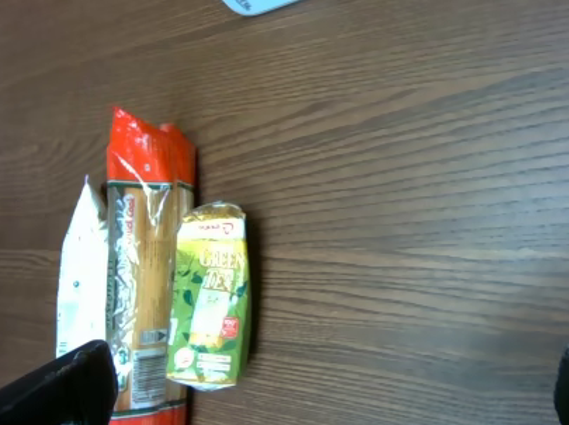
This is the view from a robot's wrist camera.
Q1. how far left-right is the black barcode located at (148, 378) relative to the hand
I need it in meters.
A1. left by 0.15 meters

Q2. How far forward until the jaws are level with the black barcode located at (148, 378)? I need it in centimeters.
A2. roughly 19 centimeters

